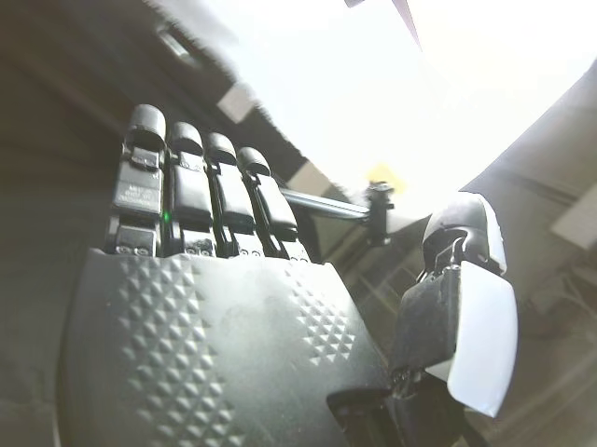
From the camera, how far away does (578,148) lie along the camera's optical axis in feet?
6.805

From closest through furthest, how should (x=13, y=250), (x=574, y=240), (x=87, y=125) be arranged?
(x=13, y=250), (x=87, y=125), (x=574, y=240)

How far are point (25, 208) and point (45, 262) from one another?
81 millimetres

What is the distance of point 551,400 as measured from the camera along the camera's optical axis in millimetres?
1887

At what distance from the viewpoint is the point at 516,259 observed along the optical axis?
85.79 inches

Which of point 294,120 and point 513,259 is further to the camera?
point 513,259

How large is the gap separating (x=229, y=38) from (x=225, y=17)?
2.7cm

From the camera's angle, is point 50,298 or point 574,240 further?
point 574,240

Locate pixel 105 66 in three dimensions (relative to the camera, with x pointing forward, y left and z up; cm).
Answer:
(59.6, 39.9, 35.4)

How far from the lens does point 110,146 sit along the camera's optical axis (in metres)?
0.578

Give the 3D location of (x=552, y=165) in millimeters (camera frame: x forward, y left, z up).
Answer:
(2150, -1731, 571)

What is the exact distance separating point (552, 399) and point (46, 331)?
254.7cm

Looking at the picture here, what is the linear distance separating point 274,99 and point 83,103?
1.107 ft

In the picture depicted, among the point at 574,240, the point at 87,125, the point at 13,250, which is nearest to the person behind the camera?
the point at 13,250

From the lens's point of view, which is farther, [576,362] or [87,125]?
[576,362]

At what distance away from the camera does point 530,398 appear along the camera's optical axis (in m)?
1.940

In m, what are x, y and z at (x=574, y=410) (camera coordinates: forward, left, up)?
(1.819, -1.619, -1.004)

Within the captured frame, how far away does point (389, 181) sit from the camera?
0.456m

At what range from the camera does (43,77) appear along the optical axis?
47.9 cm

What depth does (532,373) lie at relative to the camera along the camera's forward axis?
1980 millimetres

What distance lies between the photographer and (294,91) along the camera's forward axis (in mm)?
524

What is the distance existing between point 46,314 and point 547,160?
9.221 ft

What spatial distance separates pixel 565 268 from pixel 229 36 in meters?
2.427
